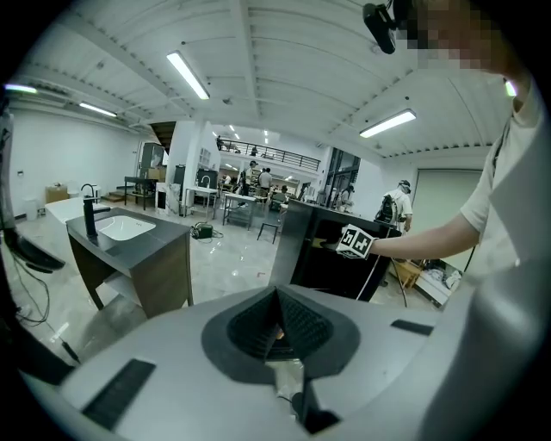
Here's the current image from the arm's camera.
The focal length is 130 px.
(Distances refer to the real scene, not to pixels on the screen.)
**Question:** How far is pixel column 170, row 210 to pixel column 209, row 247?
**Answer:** It's about 1.91 m.

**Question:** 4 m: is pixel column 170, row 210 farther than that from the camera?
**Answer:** No.

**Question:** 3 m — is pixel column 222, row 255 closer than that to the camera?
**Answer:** Yes.

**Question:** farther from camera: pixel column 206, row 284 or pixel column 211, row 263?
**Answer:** Pixel column 211, row 263 is farther.

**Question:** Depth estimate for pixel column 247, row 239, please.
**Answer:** Estimated at 2.65 m.

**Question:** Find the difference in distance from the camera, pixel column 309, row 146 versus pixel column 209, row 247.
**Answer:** Roughly 2.15 m farther from the camera.

